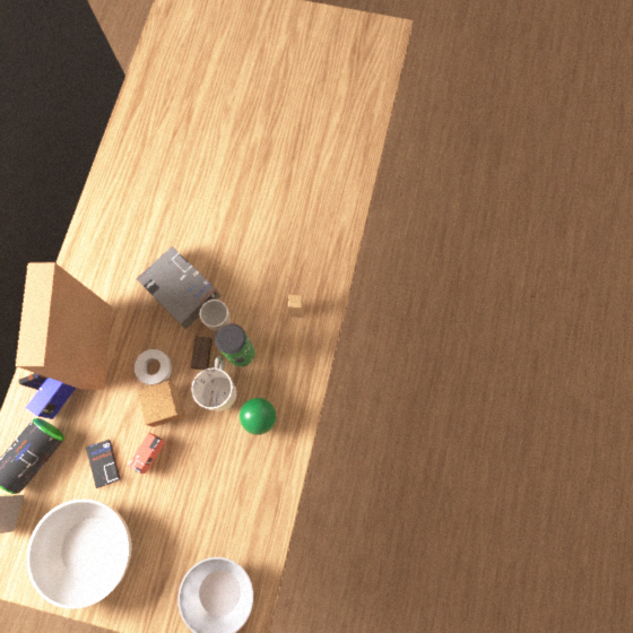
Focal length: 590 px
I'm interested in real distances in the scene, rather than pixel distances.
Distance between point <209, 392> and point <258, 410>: 12.5 cm
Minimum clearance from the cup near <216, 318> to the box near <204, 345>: 1.6 cm
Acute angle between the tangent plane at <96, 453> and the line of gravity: 90°
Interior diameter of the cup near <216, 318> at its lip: 4.8 cm
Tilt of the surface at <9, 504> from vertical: 0°
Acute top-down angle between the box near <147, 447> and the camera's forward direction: 34°
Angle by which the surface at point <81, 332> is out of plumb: 0°
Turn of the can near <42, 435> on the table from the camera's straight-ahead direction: 41°
